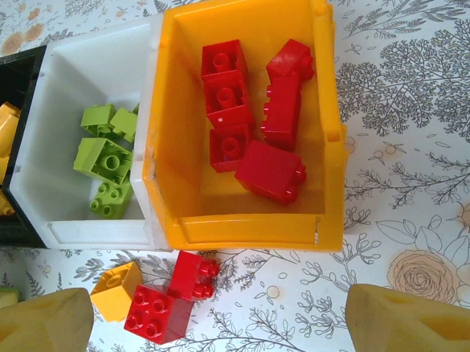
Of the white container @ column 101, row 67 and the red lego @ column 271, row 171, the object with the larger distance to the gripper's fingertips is the white container.
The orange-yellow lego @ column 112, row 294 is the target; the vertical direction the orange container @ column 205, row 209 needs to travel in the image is down.
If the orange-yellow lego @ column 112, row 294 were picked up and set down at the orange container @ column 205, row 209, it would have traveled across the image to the right.
